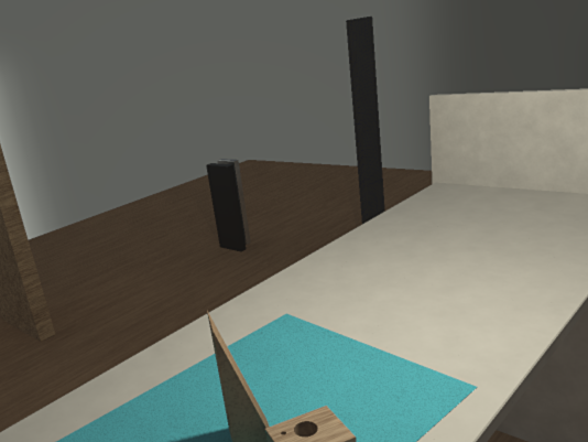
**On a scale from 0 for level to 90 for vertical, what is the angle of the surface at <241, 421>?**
Approximately 90 deg.

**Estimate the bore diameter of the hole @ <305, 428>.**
Approximately 3.3 cm.

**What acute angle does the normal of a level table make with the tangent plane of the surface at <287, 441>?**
Approximately 90 deg.

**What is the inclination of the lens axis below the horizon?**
Approximately 18 deg.

